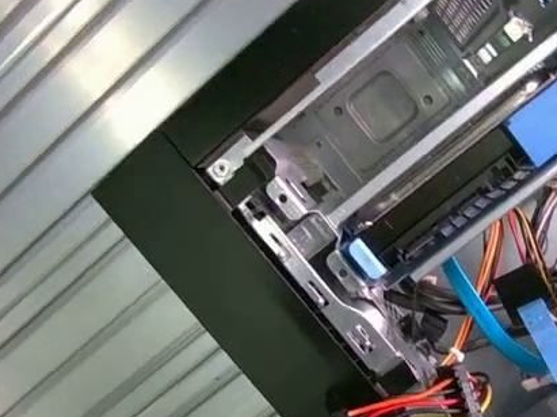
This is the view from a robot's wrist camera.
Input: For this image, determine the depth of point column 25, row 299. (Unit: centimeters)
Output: Somewhere near 40.6 centimeters.
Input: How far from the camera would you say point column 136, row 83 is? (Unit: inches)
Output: I'd say 14.8 inches.
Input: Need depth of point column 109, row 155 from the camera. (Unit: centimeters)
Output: Roughly 38.5 centimeters from the viewpoint.
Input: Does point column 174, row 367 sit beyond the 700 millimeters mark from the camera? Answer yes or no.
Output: No
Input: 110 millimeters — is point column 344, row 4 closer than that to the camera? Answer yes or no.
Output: No
